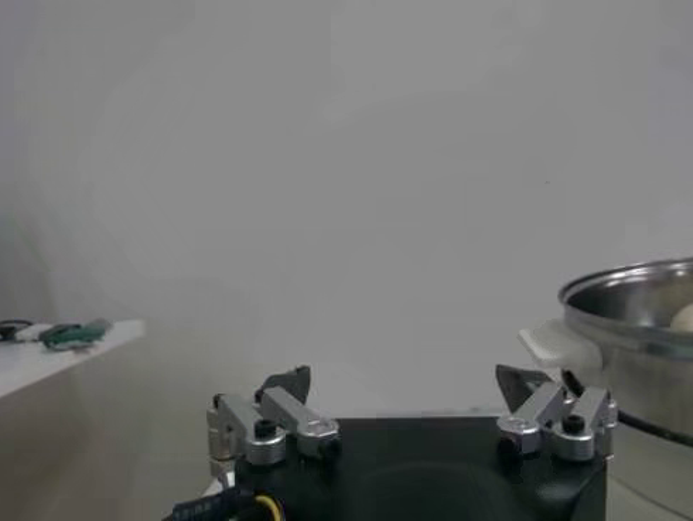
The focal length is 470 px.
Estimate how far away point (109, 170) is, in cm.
72.7
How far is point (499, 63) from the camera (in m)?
0.632
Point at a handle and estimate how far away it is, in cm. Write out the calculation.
Location: (560, 350)
Edge pixels: (522, 344), (593, 344)
Size in pixels = 593 − 522 = 71 px
Real size ≈ 5.6 cm
Distance from the camera = focal length × real size ÷ size in pixels = 470 × 5.6 ÷ 71 = 37.1 cm
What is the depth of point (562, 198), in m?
0.646
